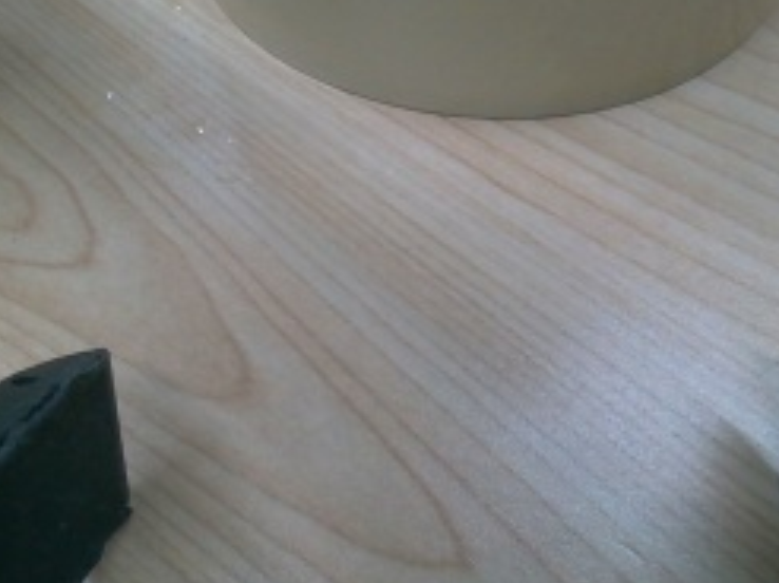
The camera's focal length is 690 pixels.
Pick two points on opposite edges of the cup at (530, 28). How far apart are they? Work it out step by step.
Actual span ≈ 9.6 cm
Opposite edges: (245, 28), (752, 28)
Apparent span = 752 - 245 = 507 px
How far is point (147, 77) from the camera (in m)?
0.132
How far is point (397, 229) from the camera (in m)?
0.116
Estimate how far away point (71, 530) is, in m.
0.073
